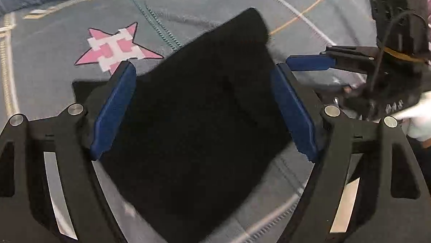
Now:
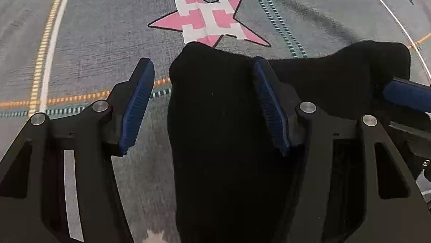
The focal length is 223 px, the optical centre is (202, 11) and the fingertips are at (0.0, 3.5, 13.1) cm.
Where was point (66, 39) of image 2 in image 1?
[22, 91]
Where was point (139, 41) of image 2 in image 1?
[72, 78]
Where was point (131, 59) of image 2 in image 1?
[71, 93]
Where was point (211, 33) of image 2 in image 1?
[119, 59]
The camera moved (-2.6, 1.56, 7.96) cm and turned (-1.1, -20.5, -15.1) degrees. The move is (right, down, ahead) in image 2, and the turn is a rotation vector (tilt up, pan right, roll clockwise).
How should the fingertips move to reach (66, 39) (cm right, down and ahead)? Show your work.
Match in image 1: (22, 91)
Lens distortion: too large to triangulate
Depth by eye ~ 17.9 cm
Right of the camera ~ -12.8 cm
Down from the camera ~ 2.6 cm
Offset = (right, down, depth) - fingertips = (-12.8, 2.6, 17.9) - (0.0, 3.5, 13.1) = (-12.8, -0.9, 4.8) cm
If I closed now, would that point be between the fingertips? no
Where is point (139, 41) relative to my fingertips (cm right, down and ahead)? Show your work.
Match in image 1: (72, 78)
Lens distortion: too large to triangulate
Depth by eye ~ 18.6 cm
Right of the camera ~ -5.5 cm
Down from the camera ~ 2.6 cm
Offset = (right, down, depth) - fingertips = (-5.5, 2.6, 18.6) - (0.0, 3.5, 13.1) = (-5.5, -0.9, 5.5) cm
If I closed now, would that point be between the fingertips? no
